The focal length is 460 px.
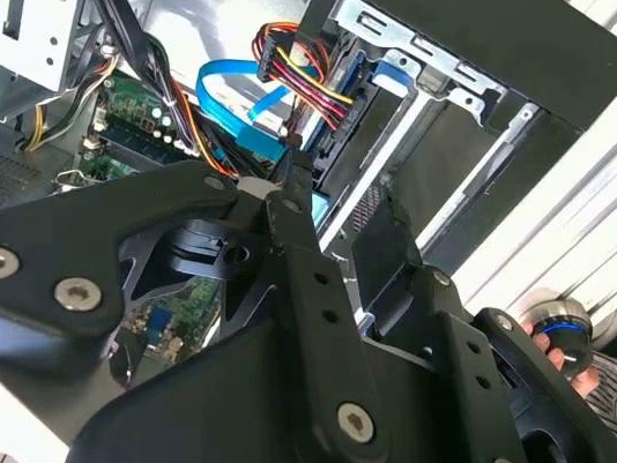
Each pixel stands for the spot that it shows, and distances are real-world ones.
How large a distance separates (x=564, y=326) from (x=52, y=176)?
49.8 centimetres

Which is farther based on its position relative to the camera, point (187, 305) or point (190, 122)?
point (187, 305)

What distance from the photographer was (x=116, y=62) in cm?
33.9

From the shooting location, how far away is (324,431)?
6.2 centimetres

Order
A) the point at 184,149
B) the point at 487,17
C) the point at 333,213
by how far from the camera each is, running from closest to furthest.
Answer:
the point at 487,17 → the point at 333,213 → the point at 184,149

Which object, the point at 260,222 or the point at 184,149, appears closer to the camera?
the point at 260,222

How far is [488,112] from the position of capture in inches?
8.02

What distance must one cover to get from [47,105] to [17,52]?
0.648ft

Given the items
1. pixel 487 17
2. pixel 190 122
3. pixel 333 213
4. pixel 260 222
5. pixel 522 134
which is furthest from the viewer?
pixel 190 122

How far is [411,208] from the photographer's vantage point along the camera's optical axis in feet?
1.090

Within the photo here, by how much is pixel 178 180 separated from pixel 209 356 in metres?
0.049

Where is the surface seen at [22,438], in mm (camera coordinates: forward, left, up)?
(64, 40, -29)

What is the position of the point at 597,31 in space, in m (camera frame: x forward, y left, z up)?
(0.173, -0.112, 0.077)

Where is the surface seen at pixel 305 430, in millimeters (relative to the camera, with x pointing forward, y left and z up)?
(64, 0, -28)

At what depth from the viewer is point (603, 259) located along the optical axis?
1.443 ft

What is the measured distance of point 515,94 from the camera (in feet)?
0.640

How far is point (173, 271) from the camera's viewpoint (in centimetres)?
11.0

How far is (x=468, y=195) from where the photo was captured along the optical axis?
8.79 inches

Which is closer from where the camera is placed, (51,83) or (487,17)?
(487,17)

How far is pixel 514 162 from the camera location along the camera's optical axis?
0.676 feet

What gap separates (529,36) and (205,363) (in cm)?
17.6

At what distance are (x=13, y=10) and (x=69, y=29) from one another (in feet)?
0.082

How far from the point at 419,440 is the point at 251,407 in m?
0.030
